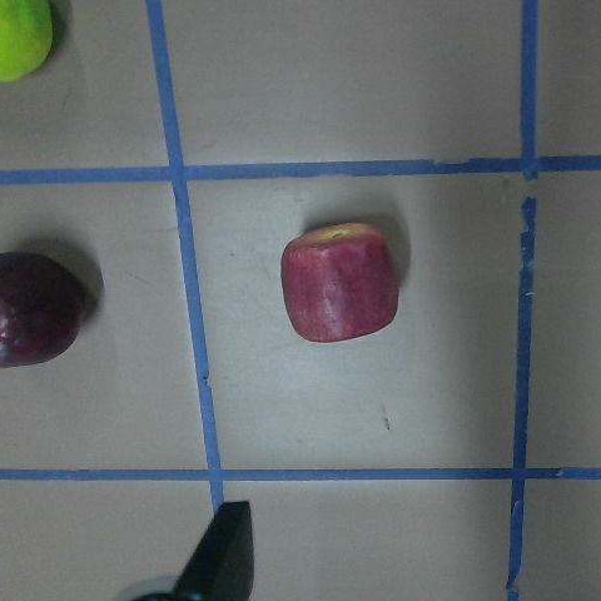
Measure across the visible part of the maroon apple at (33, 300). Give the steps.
Real size ~ 7.4 cm
Endpoints: (33, 253), (33, 363)
Size in the image = 363 - 253 = 110 px
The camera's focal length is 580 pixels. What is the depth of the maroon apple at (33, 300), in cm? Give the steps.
Depth = focal length * real size / size in the image = 580 * 7.4 / 110 = 39.0 cm
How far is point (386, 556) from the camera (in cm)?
48.2
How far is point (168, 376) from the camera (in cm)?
43.9
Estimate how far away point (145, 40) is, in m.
0.372
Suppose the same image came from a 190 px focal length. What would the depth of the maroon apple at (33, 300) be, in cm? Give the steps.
Depth = focal length * real size / size in the image = 190 * 7.4 / 110 = 12.8 cm
